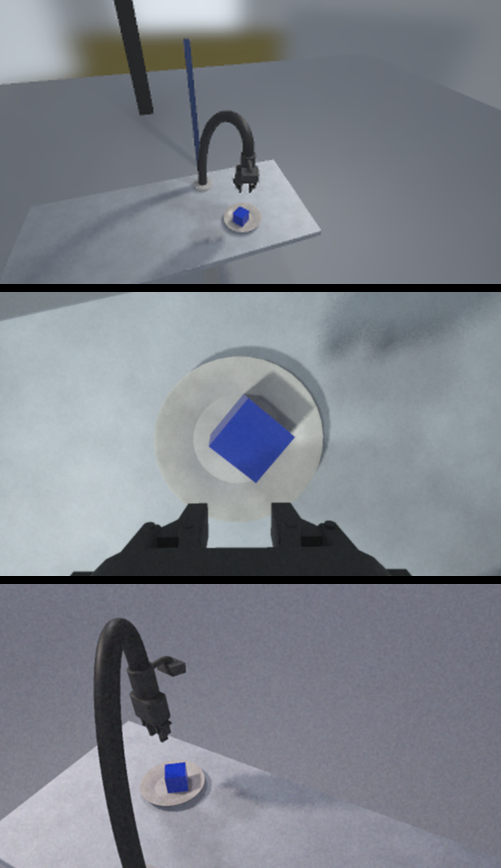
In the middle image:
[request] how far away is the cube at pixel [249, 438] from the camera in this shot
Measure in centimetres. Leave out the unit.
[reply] 24.2
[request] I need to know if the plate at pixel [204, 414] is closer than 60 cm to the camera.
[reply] yep
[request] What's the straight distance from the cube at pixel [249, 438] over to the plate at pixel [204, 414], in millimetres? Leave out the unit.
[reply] 65
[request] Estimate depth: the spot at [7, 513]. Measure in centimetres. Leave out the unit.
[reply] 28.8
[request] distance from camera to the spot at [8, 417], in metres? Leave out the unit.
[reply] 0.271
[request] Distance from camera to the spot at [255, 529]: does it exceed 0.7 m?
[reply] nope
